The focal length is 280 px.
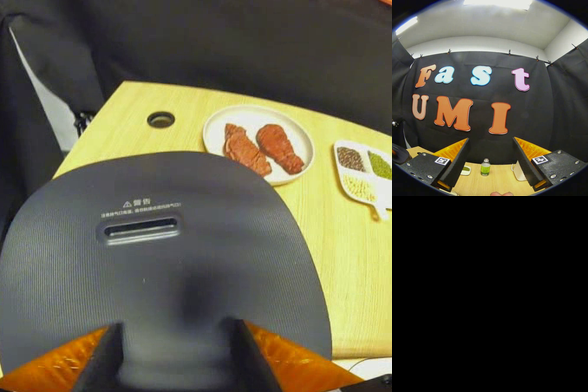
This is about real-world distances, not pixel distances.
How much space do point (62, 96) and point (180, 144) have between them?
629 millimetres

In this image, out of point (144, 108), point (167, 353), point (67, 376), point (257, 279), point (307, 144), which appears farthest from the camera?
point (144, 108)

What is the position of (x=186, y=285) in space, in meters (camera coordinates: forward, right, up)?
(0.148, -0.005, -0.057)

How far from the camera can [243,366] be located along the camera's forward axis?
109 millimetres

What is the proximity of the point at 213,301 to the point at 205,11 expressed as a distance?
0.59 metres

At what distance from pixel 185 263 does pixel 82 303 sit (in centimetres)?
6.6

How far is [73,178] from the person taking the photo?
0.19 m

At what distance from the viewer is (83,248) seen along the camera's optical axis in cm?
15.7

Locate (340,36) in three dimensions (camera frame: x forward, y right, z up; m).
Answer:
(0.407, 0.292, 0.362)

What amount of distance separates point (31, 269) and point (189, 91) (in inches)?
23.23

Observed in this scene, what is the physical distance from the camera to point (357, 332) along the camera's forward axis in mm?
286

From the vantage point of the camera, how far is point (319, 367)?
8.6 cm

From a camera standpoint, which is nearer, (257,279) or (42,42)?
(257,279)

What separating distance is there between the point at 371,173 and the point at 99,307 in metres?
0.53

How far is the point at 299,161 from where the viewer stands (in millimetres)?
458

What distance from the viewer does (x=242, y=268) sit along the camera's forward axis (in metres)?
0.15

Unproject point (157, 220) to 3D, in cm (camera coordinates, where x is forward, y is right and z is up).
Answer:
(16.8, -2.4, -1.7)

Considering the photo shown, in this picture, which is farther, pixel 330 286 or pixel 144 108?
pixel 144 108

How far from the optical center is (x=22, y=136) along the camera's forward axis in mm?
839

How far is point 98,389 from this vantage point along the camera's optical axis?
8.2cm

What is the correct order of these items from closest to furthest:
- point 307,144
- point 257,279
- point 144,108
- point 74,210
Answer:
point 257,279 < point 74,210 < point 307,144 < point 144,108

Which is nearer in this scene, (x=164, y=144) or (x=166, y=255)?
(x=166, y=255)

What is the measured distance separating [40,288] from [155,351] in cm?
8.2
